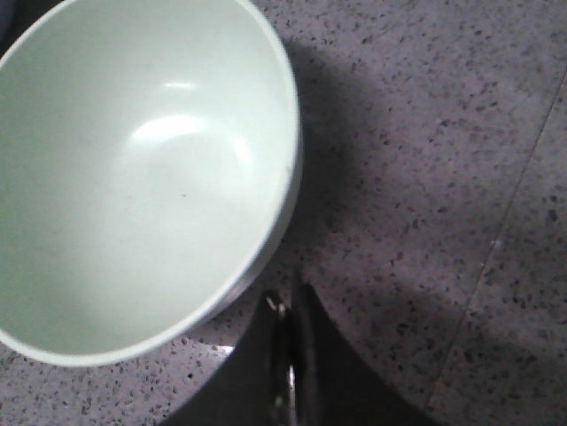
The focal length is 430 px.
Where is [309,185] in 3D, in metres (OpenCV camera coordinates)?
(0.009, -0.007, 0.172)

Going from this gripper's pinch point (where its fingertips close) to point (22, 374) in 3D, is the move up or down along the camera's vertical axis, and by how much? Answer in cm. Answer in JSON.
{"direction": "down", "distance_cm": 4.2}

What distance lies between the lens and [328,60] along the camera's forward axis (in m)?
0.185

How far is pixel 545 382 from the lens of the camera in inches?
5.13

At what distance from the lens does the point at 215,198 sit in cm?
18.2

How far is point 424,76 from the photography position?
16.9cm

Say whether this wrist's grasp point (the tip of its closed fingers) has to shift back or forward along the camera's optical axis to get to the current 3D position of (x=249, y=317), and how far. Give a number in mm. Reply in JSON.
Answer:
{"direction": "forward", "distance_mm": 48}

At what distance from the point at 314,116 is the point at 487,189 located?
72 mm

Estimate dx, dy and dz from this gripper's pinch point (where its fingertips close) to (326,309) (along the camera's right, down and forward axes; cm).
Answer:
(1.4, 0.6, 3.9)

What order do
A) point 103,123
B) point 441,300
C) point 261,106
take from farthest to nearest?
point 103,123, point 261,106, point 441,300

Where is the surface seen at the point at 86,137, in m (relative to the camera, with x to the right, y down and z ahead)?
(-0.089, -0.029, 0.194)

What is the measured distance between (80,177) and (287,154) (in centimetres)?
11.9

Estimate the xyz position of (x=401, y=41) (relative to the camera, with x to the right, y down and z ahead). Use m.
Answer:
(0.047, -0.066, 0.177)

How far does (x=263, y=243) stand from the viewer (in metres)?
0.115

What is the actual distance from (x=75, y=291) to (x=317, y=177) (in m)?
0.101

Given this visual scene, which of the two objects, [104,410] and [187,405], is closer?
[187,405]

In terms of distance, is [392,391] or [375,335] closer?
[392,391]

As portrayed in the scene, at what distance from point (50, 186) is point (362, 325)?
14.0 centimetres

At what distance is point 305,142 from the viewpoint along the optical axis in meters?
0.178

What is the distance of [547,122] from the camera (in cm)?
15.0

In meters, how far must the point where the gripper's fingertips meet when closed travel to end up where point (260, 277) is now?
0.052

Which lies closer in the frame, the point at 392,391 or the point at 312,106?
the point at 392,391

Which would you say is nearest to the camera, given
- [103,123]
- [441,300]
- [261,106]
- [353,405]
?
[353,405]

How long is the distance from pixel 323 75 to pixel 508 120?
0.240ft

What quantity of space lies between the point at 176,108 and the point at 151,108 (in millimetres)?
13

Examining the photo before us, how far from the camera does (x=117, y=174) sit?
199 millimetres

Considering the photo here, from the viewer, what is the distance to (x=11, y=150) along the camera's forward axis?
171mm
